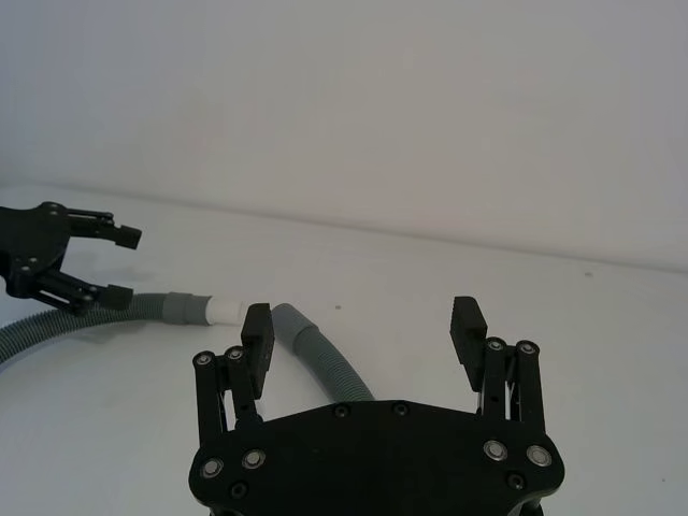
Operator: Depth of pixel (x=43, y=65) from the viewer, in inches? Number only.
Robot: 18.9
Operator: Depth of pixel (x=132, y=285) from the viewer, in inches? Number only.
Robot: 15.7
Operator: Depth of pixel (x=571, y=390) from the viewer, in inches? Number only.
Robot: 12.0
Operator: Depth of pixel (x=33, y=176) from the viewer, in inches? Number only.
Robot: 22.7
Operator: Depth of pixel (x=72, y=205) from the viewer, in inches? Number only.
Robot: 20.9
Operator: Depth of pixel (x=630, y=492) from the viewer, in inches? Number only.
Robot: 9.5
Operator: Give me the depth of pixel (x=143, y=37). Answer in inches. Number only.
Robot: 17.1
